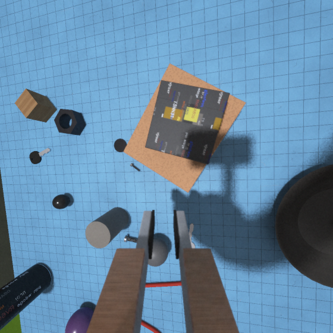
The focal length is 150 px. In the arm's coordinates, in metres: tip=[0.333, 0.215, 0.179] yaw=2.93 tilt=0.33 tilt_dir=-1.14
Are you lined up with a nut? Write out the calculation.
Nut: at (64, 122)
Where the gripper would land: (175, 193)
Gap right in the picture ≈ -0.194 m
Gap up in the picture ≈ 0.117 m
Picture right, in the arm's axes = (cos(yaw), sin(yaw)) = (cos(2.93), sin(2.93)) = (-0.978, 0.210)
Picture up, in the arm's axes = (-sin(yaw), cos(yaw)) = (-0.210, -0.978)
Move = gap right × picture right + gap up × picture up = -0.194 × (-0.978, 0.210) + 0.117 × (-0.210, -0.978) = (0.165, -0.155) m
Goal = tip + move = (0.333, 0.215) + (0.165, -0.155) = (0.498, 0.060) m
Distance to move = √(0.165² + (-0.155)²) = 0.226 m
Lined up (within 0.02 m)? 0.226 ≥ 0.02, so no
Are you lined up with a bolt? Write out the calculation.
Bolt: at (132, 165)
Where the gripper would land: (175, 193)
Gap right in the picture ≈ -0.073 m
Gap up in the picture ≈ 0.044 m
Picture right, in the arm's axes = (cos(yaw), sin(yaw)) = (cos(2.93), sin(2.93)) = (-0.978, 0.210)
Picture up, in the arm's axes = (-sin(yaw), cos(yaw)) = (-0.210, -0.978)
Move = gap right × picture right + gap up × picture up = -0.073 × (-0.978, 0.210) + 0.044 × (-0.210, -0.978) = (0.062, -0.058) m
Goal = tip + move = (0.333, 0.215) + (0.062, -0.058) = (0.395, 0.157) m
Distance to move = √(0.062² + (-0.058)²) = 0.085 m
Lined up (within 0.02 m)? 0.085 ≥ 0.02, so no
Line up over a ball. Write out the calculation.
Ball: at (159, 252)
Where the gripper would land: (175, 193)
Gap right in the picture ≈ -0.019 m
Gap up in the picture ≈ -0.079 m
Picture right, in the arm's axes = (cos(yaw), sin(yaw)) = (cos(2.93), sin(2.93)) = (-0.978, 0.210)
Picture up, in the arm's axes = (-sin(yaw), cos(yaw)) = (-0.210, -0.978)
Move = gap right × picture right + gap up × picture up = -0.019 × (-0.978, 0.210) + (-0.079) × (-0.210, -0.978) = (0.035, 0.073) m
Goal = tip + move = (0.333, 0.215) + (0.035, 0.073) = (0.368, 0.288) m
Distance to move = √(0.035² + 0.073²) = 0.081 m
Lined up before the move (within 0.02 m)? 0.081 ≥ 0.02, so no
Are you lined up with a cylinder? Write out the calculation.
Cylinder: at (106, 227)
Where the gripper would land: (175, 193)
Gap right in the picture ≈ -0.087 m
Gap up in the picture ≈ -0.037 m
Picture right, in the arm's axes = (cos(yaw), sin(yaw)) = (cos(2.93), sin(2.93)) = (-0.978, 0.210)
Picture up, in the arm's axes = (-sin(yaw), cos(yaw)) = (-0.210, -0.978)
Move = gap right × picture right + gap up × picture up = -0.087 × (-0.978, 0.210) + (-0.037) × (-0.210, -0.978) = (0.093, 0.018) m
Goal = tip + move = (0.333, 0.215) + (0.093, 0.018) = (0.426, 0.233) m
Distance to move = √(0.093² + 0.018²) = 0.095 m
Lined up (within 0.02 m)? 0.095 ≥ 0.02, so no
